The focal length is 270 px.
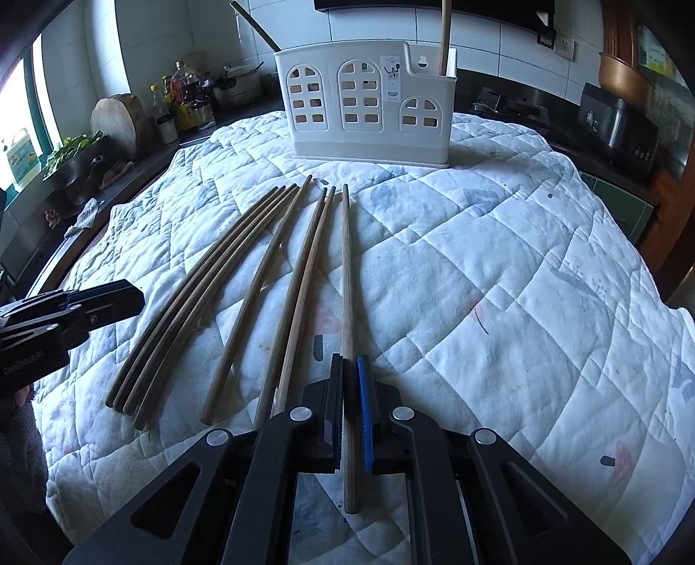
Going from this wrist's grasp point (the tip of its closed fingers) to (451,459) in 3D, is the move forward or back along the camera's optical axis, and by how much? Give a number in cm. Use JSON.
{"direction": "back", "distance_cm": 6.7}

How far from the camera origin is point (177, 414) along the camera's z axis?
0.377 feet

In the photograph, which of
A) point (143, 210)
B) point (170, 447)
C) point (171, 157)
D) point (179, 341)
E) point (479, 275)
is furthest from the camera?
point (171, 157)

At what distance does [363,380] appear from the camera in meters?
0.098

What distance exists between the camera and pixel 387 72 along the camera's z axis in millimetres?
190

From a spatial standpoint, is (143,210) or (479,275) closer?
(479,275)

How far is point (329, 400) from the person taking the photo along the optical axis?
0.086m

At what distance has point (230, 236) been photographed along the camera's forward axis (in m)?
0.197

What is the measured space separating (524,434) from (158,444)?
192 millimetres

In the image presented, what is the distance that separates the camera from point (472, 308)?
0.146 metres

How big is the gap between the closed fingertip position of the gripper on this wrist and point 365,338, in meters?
0.020

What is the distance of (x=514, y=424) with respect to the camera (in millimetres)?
101

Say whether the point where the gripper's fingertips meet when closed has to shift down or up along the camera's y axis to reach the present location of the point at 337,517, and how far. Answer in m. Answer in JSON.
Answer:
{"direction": "down", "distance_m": 0.058}

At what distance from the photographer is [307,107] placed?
0.800 ft

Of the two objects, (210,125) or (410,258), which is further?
(210,125)

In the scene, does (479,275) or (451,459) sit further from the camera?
(479,275)

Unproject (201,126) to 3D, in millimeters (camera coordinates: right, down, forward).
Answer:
(-489, -573, 674)

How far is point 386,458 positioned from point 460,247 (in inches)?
6.24

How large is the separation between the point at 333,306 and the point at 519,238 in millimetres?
160

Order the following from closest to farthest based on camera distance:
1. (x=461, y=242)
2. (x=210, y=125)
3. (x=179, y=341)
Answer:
(x=179, y=341) < (x=461, y=242) < (x=210, y=125)

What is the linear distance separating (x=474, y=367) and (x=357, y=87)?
268mm

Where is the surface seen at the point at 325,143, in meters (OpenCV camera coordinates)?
(-0.025, -0.178, 0.275)

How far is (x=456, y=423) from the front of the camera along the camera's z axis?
107 mm

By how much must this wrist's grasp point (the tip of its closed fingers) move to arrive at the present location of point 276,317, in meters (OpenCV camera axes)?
(-0.041, -0.024, 0.022)

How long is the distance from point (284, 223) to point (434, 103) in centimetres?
19.4

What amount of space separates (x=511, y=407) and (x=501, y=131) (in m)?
0.497

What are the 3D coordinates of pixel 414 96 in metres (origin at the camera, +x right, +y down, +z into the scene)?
(0.067, -0.198, 0.206)
